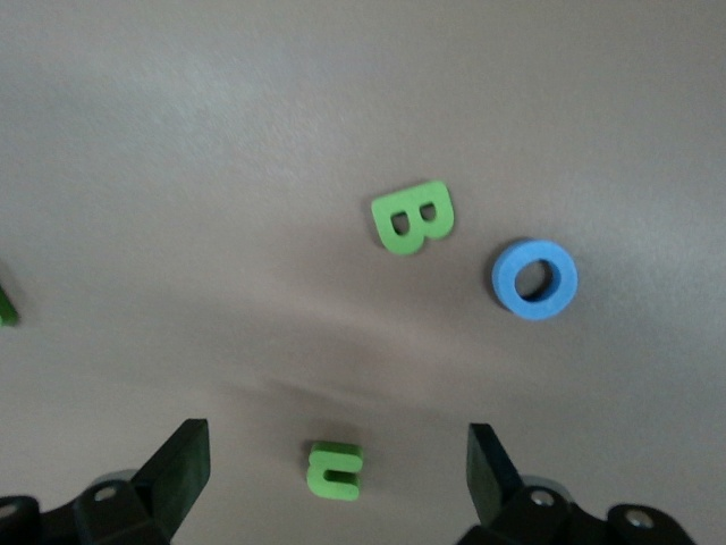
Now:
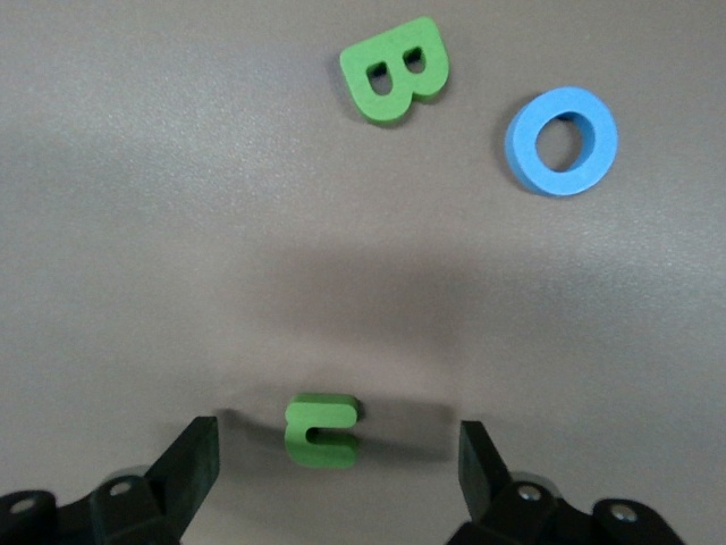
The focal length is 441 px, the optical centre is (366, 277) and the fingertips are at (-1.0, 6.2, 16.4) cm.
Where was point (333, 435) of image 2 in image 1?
[344, 475]
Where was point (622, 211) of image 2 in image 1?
[576, 335]
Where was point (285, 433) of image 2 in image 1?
[308, 471]
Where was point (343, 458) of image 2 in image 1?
[349, 492]
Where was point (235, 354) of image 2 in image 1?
[265, 413]
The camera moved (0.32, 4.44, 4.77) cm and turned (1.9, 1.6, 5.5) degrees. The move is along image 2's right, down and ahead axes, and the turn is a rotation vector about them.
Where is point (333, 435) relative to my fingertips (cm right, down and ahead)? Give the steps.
Match in image 1: (344, 475)
Lens distortion: small
Without the rotation = (344, 475) rotated by (-1.9, -1.6, -5.5) degrees = (351, 495)
Shift in y = 495 - 435 = 60 px
Pixels from centre = 495 - 277 = 218 px
Depth = (focal length × move down - pixels from centre × move ahead) / shift = (441 × 4.44 - 218 × 4.77) / 60 = (1958.04 - 1039.86) / 60 = 918.18 / 60 = 15.3 cm
Right of the camera = (x - centre x) × depth / focal length = (333 - 366) × 15.3 / 441 = -1.1 cm
Down from the camera = (y - centre y) × depth / focal length = (435 - 277) × 15.3 / 441 = 5.5 cm
Offset = (right, down, depth) - fingertips = (-1.1, 5.5, 15.3) - (-1.0, 6.2, 16.4) = (-0.1, -0.7, -1.1) cm
Between the fingers? yes
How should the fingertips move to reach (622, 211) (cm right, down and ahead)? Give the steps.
Match in image 1: (576, 335)
Lens distortion: small
Without the rotation = (576, 335) rotated by (-1.9, -1.6, -5.5) degrees = (567, 329)
Shift in y = 329 - 211 = 118 px
Pixels from centre = 329 - 277 = 52 px
Depth = (focal length × move down - pixels from centre × move ahead) / shift = (441 × 4.44 - 52 × 4.77) / 118 = (1958.04 - 248.04) / 118 = 1710 / 118 = 14.5 cm
Right of the camera = (x - centre x) × depth / focal length = (622 - 366) × 14.5 / 441 = 8.4 cm
Down from the camera = (y - centre y) × depth / focal length = (211 - 277) × 14.5 / 441 = -2.2 cm
Offset = (right, down, depth) - fingertips = (8.4, -2.2, 14.5) - (-1.0, 6.2, 16.4) = (9.4, -8.4, -1.9) cm
Between the fingers? no
